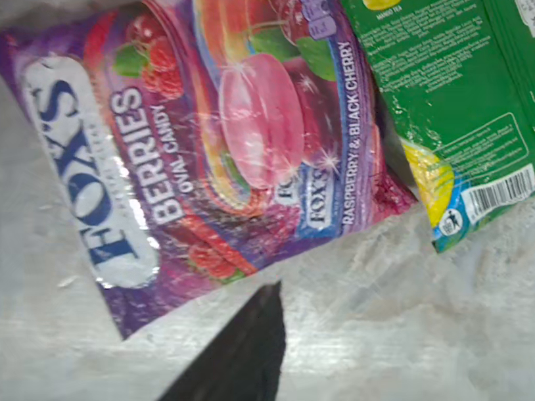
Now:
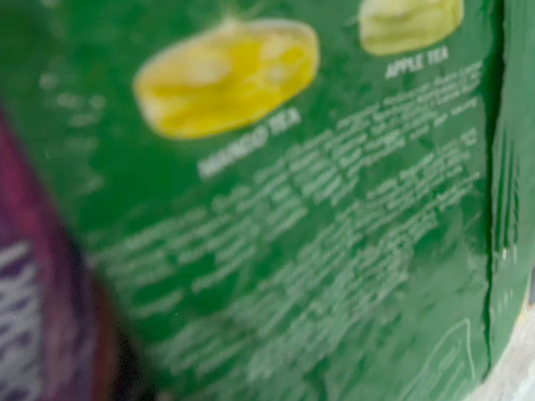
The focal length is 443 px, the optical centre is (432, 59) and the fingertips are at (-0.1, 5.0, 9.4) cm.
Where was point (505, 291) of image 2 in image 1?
out of view
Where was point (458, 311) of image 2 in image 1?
[503, 106]
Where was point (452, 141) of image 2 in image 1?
[468, 21]
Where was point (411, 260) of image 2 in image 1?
[461, 68]
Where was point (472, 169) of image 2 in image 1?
[484, 34]
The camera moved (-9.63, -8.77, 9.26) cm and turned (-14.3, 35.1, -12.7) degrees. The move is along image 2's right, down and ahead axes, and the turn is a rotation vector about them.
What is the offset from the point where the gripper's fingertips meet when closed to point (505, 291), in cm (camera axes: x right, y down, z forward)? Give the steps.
Match in image 1: out of view, so can't triangulate
Depth ≈ 10.3 cm
Right of the camera ≈ 1.7 cm
Down from the camera ≈ 5.1 cm
Offset = (right, down, depth) - fingertips = (1.7, 5.1, 10.3) - (-0.1, 5.0, 9.4) = (1.8, 0.1, 0.9) cm
Is that point where the fingertips would close? maybe
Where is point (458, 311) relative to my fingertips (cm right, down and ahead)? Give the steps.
Match in image 1: (503, 106)
Lens distortion: small
Without the rotation = (503, 106) rotated by (14.3, -35.1, 12.7) degrees = (216, -26)
Parallax in y = -26 - 311 = -337 px
Pixels from centre = -26 - 59 = -85 px
Depth = (focal length × move down - pixels from centre × move ahead) / parallax = (443 × (-8.77) - (-85) × 9.26) / (-337) = (-3885.11 - (-787.1)) / (-337) = -3098.01 / (-337) = 9.2 cm
Right of the camera ≈ 0.6 cm
Down from the camera ≈ 4.9 cm
Offset = (right, down, depth) - fingertips = (0.6, 4.9, 9.2) - (-0.1, 5.0, 9.4) = (0.7, -0.1, -0.2) cm
Is that point where the fingertips would close? yes
